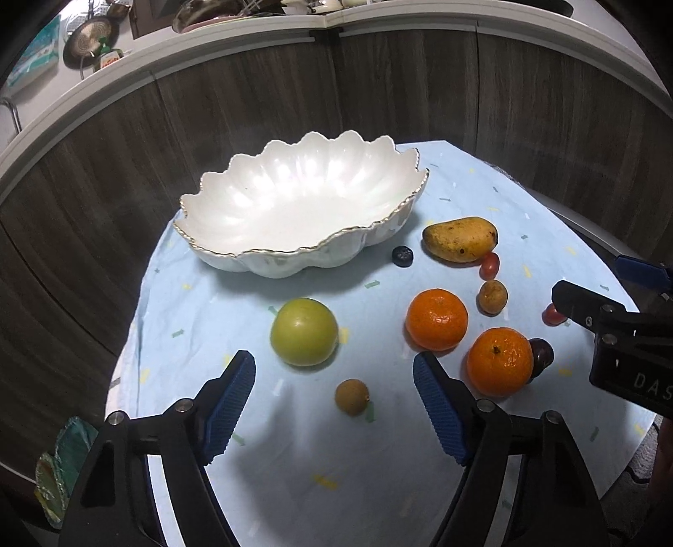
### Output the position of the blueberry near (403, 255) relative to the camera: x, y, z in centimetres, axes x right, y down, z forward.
(6.5, -2.8, 23.3)

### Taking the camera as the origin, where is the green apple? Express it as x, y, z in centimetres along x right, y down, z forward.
(-1.7, 2.8, 15.8)

